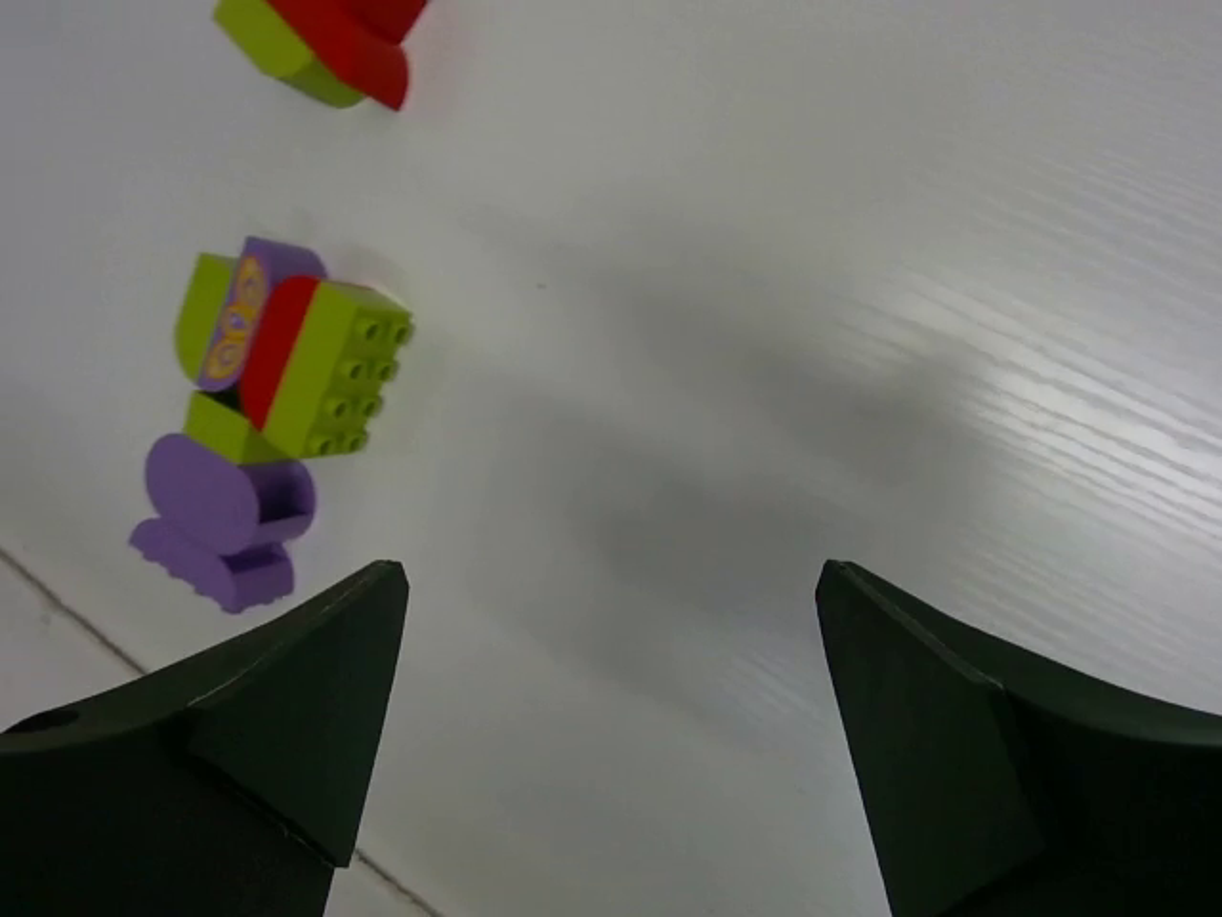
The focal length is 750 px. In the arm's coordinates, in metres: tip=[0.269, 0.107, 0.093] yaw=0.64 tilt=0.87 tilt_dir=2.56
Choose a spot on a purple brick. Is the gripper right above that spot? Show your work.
Purple brick: pixel (231, 507)
Where the gripper would land: (736, 515)
Error right in the image ≈ -0.191 m
Error up in the image ≈ -0.001 m
Image right, in the arm's axes = (cos(yaw), sin(yaw)) = (cos(0.64), sin(0.64)) = (0.802, 0.597)
Image up, in the arm's axes = (-sin(yaw), cos(yaw)) = (-0.597, 0.802)
Move = error right · image right + error up · image up = -0.191 · (0.802, 0.597) + (-0.001) · (-0.597, 0.802) = (-0.153, -0.115) m
Target = tip + move = (0.269, 0.107) + (-0.153, -0.115) = (0.116, -0.008) m
Distance to move = √((-0.153)² + (-0.115)²) = 0.191 m
Lined up (within 0.02 m)? 0.191 ≥ 0.02, so no
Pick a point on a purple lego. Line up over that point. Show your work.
Purple lego: pixel (243, 581)
Where the gripper would land: (736, 515)
Error right in the image ≈ -0.194 m
Error up in the image ≈ -0.033 m
Image right, in the arm's axes = (cos(yaw), sin(yaw)) = (cos(0.64), sin(0.64)) = (0.802, 0.597)
Image up, in the arm's axes = (-sin(yaw), cos(yaw)) = (-0.597, 0.802)
Move = error right · image right + error up · image up = -0.194 · (0.802, 0.597) + (-0.033) · (-0.597, 0.802) = (-0.136, -0.142) m
Target = tip + move = (0.269, 0.107) + (-0.136, -0.142) = (0.133, -0.035) m
Distance to move = √((-0.136)² + (-0.142)²) = 0.197 m
Lined up before moving (within 0.02 m)? 0.197 ≥ 0.02, so no
